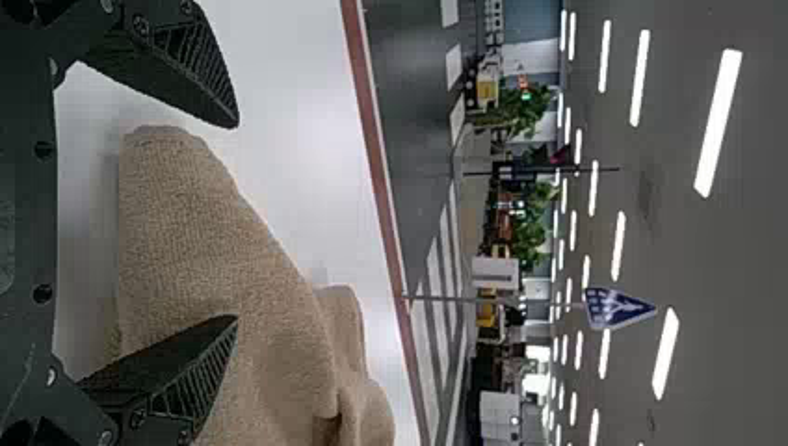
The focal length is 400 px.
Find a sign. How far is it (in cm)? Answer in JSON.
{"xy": [616, 311], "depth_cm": 306.3}
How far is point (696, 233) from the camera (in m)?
3.955
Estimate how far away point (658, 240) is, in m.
4.946
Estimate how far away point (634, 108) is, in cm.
572.2
